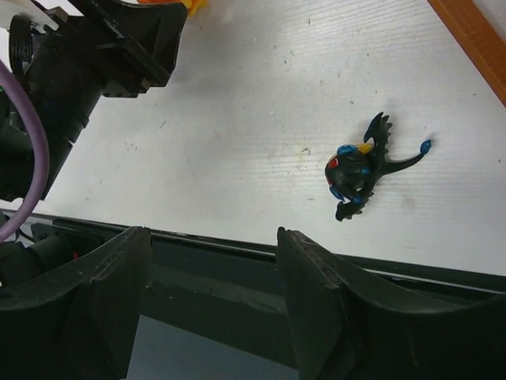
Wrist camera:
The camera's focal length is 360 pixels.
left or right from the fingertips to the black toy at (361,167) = right
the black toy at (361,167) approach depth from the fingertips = 92 millimetres
